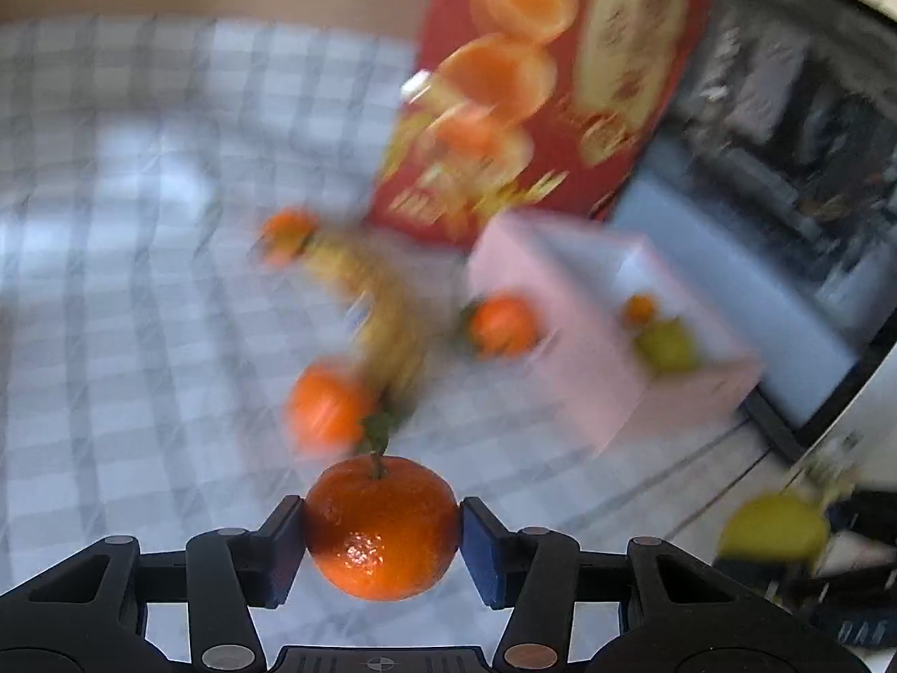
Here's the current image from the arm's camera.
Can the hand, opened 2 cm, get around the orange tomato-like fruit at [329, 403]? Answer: no
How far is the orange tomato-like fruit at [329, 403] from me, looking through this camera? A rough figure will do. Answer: 24 cm
